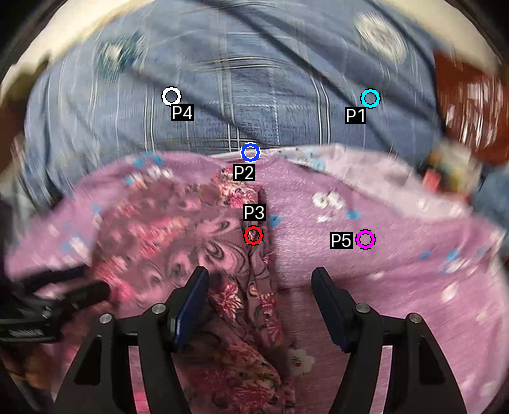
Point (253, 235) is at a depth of 16 cm.
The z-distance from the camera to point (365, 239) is 17 cm.
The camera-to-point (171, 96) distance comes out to 26 cm.
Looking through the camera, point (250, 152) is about 29 cm away.
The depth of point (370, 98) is 25 cm.
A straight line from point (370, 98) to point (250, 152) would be 24 cm long.
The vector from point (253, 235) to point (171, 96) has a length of 28 cm.
